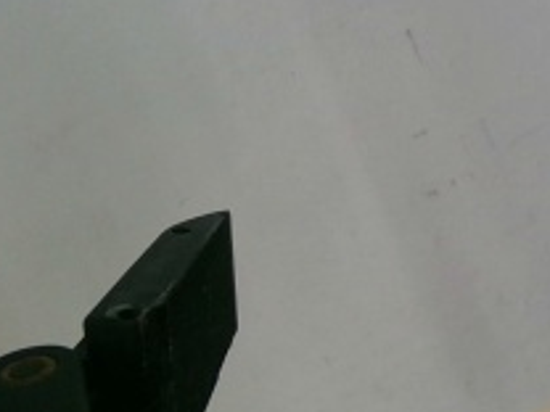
* **more remote of the spot at (167, 305) and the spot at (99, 157):** spot at (99, 157)
* **straight-line distance the spot at (99, 157) to the spot at (244, 239) (inches):** 2.9
* **viewer distance to the spot at (329, 175) (inches):** 10.2
* **Euclidean distance the spot at (167, 305) to the spot at (125, 246) (inches):** 8.1
* **range to the spot at (125, 246) (inches):** 10.8
* **the spot at (244, 239) depth estimate (inches):** 10.5
